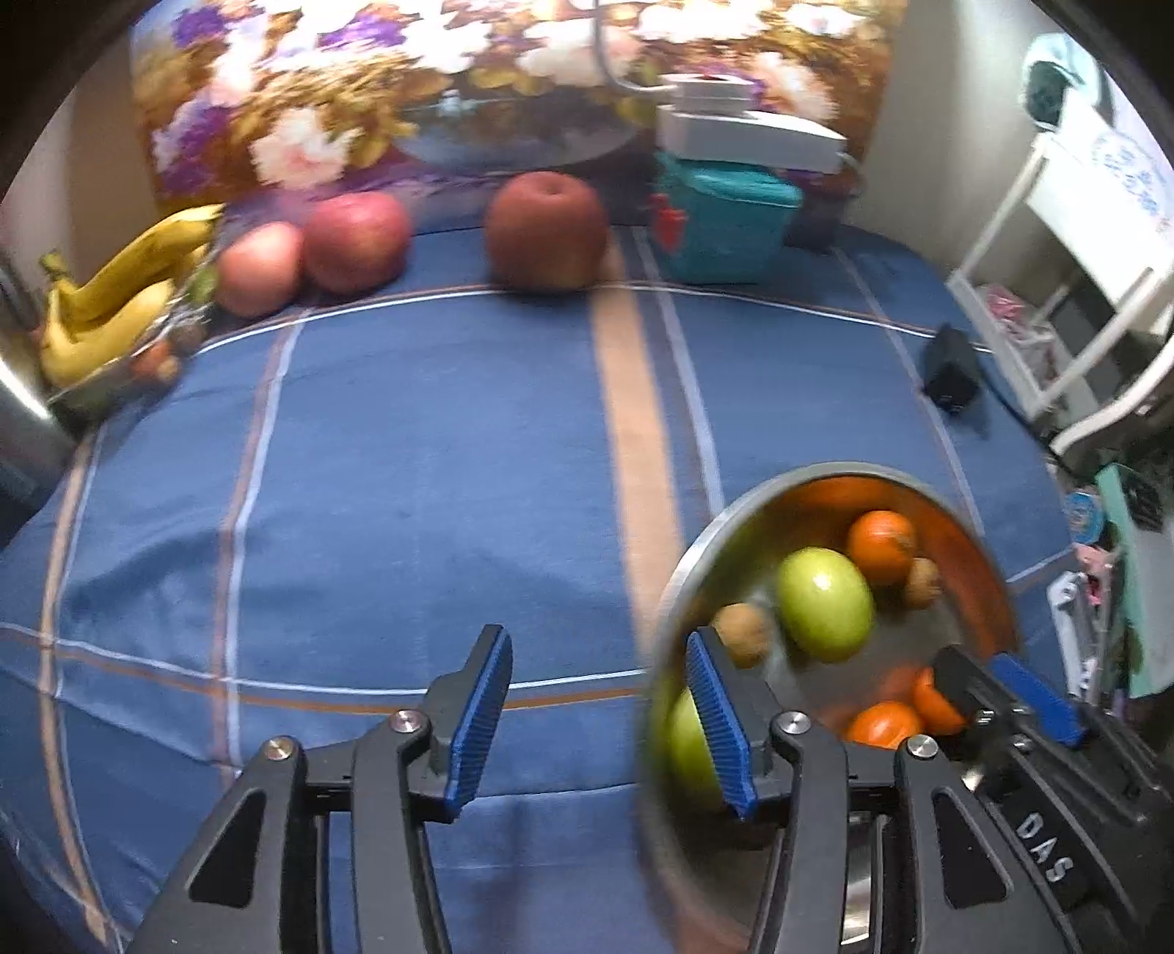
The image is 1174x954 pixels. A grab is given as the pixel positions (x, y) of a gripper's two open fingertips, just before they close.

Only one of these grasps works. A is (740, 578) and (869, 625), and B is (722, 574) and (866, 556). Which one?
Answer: A

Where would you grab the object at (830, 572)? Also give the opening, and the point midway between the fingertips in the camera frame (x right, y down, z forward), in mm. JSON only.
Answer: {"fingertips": [[732, 628], [876, 600]], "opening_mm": 82, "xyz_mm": [98, 44, 182]}

